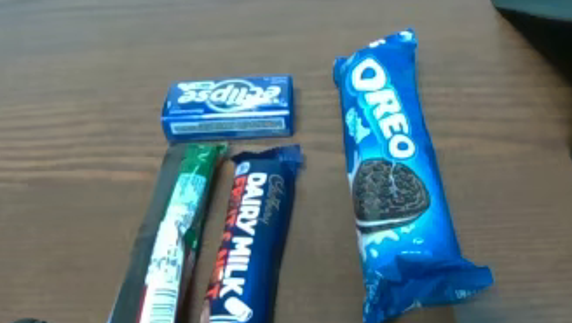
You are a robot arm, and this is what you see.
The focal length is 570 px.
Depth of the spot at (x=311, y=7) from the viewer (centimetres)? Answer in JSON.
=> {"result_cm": 45}
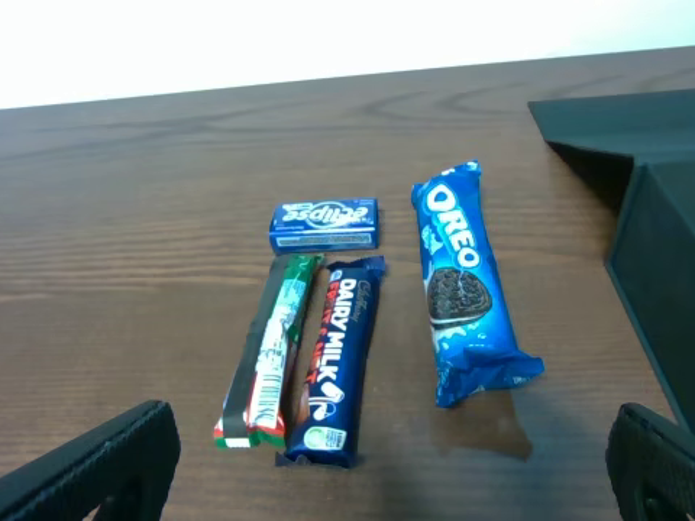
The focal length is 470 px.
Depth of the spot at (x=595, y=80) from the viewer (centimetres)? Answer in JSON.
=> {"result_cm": 49}
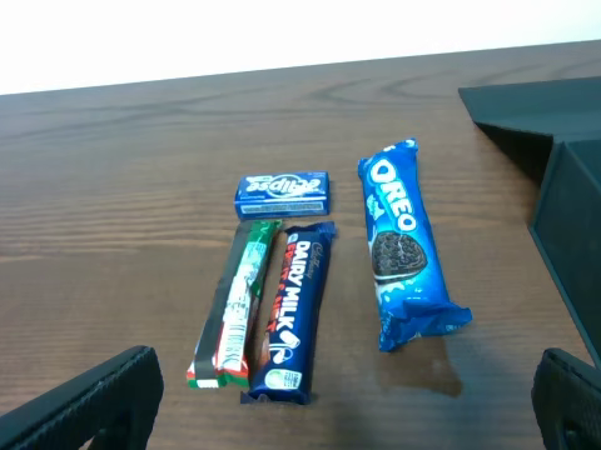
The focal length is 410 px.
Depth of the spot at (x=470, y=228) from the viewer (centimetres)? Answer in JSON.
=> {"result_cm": 31}
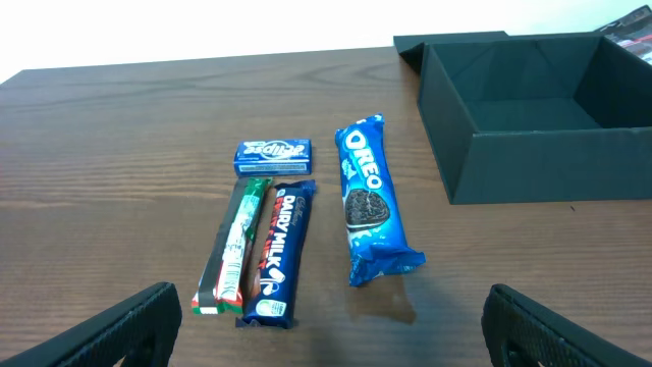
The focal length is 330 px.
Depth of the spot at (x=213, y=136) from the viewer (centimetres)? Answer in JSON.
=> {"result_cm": 40}
